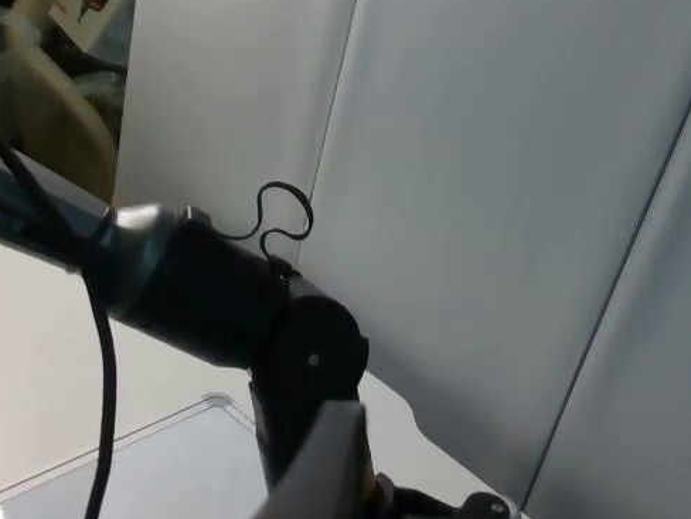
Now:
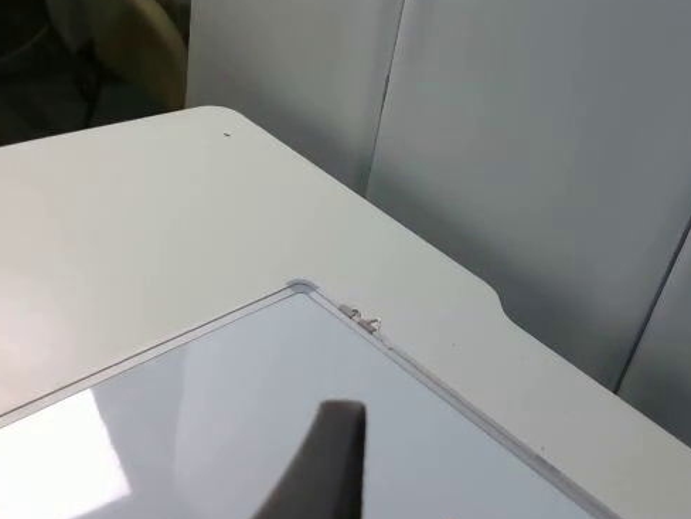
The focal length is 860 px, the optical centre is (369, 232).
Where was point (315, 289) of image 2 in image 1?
[230, 403]
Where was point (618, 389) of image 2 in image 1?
[523, 503]
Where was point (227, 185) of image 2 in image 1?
hidden
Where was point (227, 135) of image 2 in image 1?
hidden
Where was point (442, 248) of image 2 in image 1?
hidden
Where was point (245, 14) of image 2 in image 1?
[176, 127]
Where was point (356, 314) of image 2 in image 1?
hidden
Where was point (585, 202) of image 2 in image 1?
[492, 321]
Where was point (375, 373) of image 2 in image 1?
hidden
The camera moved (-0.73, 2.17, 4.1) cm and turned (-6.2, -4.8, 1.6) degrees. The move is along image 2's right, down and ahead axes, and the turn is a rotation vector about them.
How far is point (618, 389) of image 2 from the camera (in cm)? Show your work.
Match in image 1: (523, 503)
Lens distortion: small
Without the rotation = (523, 503) rotated by (6.2, 4.8, -1.6) degrees = (600, 402)
Parallax in x = 600 − 618 = -18 px
Pixels from centre = 600 − 369 = 231 px
Depth = (focal length × move right − pixels from centre × move ahead) / parallax = (860 × (-0.73) − 231 × 4.1) / (-18) = (-627.8 − 947.1) / (-18) = -1574.9 / (-18) = 87.5 cm
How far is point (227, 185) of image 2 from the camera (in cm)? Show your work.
Match in image 1: hidden, so can't triangulate
Depth by eye ≈ 99.3 cm
